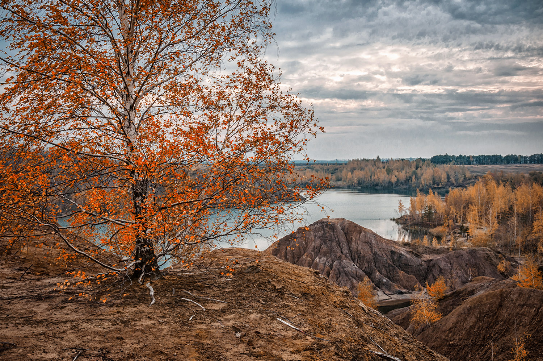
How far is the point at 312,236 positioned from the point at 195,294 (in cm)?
6047

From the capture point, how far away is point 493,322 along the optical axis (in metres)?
28.5

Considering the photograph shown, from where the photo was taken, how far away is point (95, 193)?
6617mm

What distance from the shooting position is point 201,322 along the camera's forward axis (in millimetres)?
5945

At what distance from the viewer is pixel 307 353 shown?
5355 mm

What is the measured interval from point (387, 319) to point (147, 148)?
781 cm

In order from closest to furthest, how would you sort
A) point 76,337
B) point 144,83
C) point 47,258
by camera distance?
point 76,337 → point 144,83 → point 47,258

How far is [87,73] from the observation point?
6719 millimetres

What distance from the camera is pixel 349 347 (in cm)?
596

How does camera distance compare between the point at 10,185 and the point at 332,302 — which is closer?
the point at 10,185

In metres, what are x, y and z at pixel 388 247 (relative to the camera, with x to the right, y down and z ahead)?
(23.59, 13.38, 64.38)

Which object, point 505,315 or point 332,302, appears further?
point 505,315

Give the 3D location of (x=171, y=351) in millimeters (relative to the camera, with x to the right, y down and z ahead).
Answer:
(-1529, 2592, 4863)

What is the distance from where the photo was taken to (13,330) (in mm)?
5098

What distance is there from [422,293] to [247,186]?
37211 millimetres

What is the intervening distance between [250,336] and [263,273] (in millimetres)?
3366

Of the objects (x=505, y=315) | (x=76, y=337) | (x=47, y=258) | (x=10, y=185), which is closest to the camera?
(x=76, y=337)

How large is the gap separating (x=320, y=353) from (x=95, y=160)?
6142mm

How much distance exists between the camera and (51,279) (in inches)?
325

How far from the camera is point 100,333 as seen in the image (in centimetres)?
511

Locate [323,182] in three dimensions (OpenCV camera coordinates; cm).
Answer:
(120, 5, 741)

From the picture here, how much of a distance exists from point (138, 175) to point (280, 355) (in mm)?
4644

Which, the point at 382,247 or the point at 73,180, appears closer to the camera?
the point at 73,180
